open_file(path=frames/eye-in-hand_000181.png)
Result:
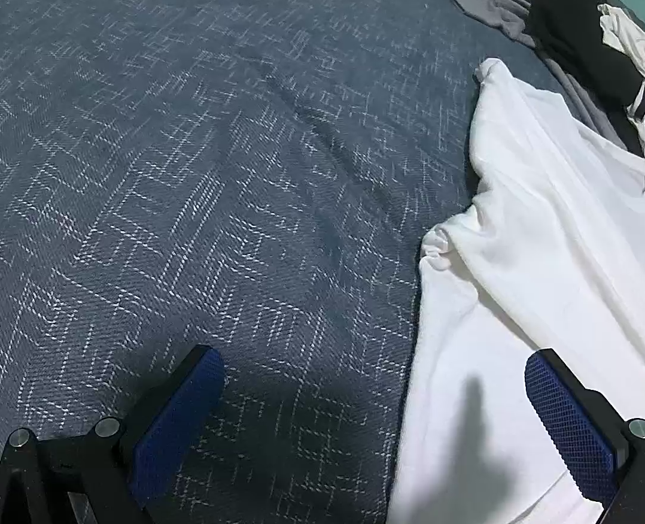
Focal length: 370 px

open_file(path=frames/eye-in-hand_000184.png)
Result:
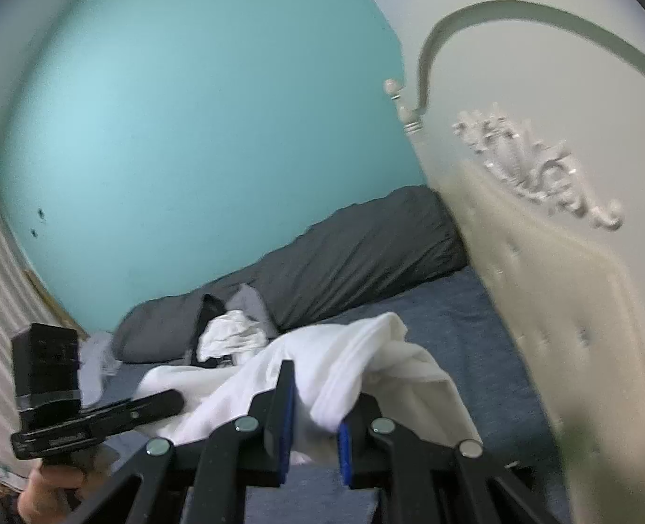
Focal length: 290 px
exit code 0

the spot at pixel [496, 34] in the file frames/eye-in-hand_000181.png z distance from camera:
37.6 cm
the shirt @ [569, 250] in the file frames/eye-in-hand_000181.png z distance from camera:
19.8 cm
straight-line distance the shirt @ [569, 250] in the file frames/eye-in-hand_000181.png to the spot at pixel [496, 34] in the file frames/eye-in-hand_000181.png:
34.6 cm
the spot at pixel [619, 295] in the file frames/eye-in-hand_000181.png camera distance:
20.0 cm
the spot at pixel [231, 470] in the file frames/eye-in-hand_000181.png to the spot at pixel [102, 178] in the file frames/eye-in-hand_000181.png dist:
11.7 cm
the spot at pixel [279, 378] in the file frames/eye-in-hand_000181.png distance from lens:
12.1 cm
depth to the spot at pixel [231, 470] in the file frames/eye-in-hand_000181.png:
10.2 cm
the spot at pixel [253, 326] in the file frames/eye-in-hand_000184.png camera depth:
89.2 cm
